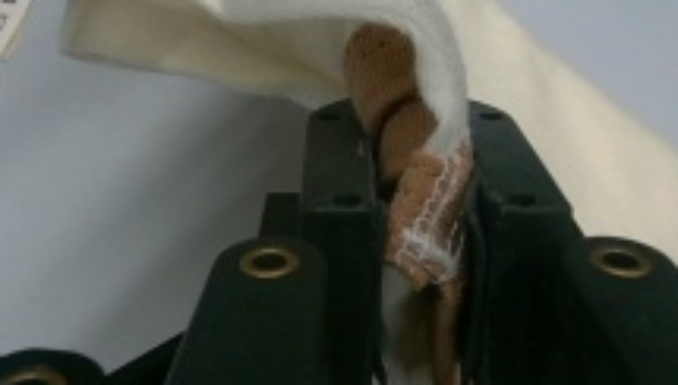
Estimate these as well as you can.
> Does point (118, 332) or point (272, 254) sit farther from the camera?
point (118, 332)
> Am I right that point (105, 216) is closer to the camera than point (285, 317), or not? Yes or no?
No.
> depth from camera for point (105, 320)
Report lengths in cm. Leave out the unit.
15.5
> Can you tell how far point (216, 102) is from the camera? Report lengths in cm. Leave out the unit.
18.7
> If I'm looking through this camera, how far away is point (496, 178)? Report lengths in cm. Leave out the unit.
8.3
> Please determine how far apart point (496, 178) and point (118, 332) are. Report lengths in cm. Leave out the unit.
10.4
